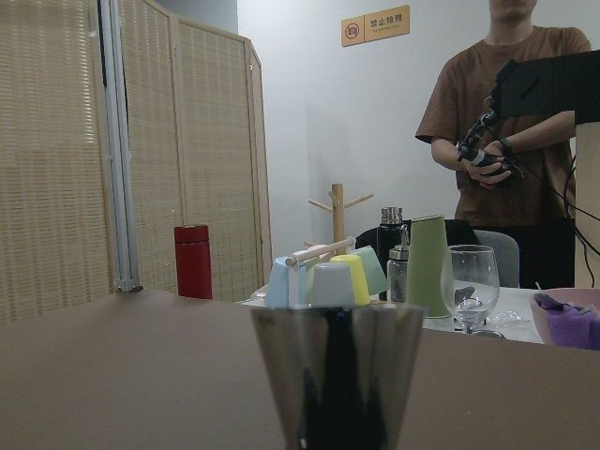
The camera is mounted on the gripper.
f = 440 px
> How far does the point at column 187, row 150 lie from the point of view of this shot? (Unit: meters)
1.673
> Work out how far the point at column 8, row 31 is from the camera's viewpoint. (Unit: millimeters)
1073
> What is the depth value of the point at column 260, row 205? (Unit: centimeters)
202.5
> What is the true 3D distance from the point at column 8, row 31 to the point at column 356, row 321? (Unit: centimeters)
131.0
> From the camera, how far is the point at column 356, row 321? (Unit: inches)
4.8
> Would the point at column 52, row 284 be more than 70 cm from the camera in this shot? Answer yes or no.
yes
